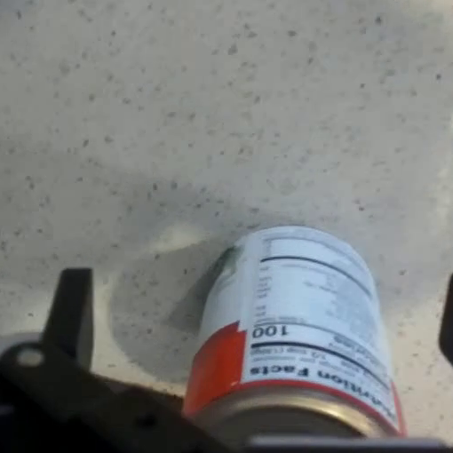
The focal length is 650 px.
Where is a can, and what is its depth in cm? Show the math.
Location: (298, 325)
Edges: (198, 336), (384, 330)
Apparent span = √((384 − 198)² + (336 − 330)²) = 186 px
Actual span ≈ 6.6 cm
Depth = focal length × actual span / apparent span = 650 × 6.6 / 186 = 23.1 cm
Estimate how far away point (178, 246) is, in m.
0.299
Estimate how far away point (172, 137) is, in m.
0.276
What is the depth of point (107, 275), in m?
0.314
